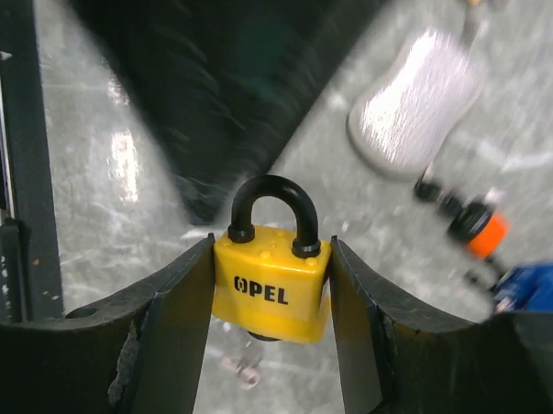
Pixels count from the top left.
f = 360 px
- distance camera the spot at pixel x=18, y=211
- 31.1 centimeters
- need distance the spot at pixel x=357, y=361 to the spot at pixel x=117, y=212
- 28.3 centimeters
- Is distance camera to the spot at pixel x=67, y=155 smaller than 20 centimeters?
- no
